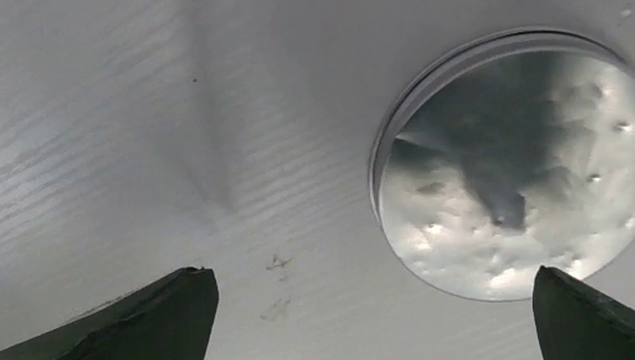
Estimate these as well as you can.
**What's farther from the viewpoint: the surface at (281, 23) or the surface at (482, 302)?**
The surface at (482, 302) is farther.

**How much distance lies between the surface at (341, 162) and the surface at (355, 310), point to point?**
About 5.8 cm.

**How far does the camera sit from the surface at (77, 313)?**
Roughly 19.4 cm from the viewpoint.

**What distance separates the surface at (355, 310) from the camera?**
Estimated at 19.1 cm.

**Checking: how far is the surface at (341, 162) from my camera right now?**
Looks like 16.2 cm.

**What's the depth to the surface at (461, 8)?**
Somewhere near 13.9 cm.

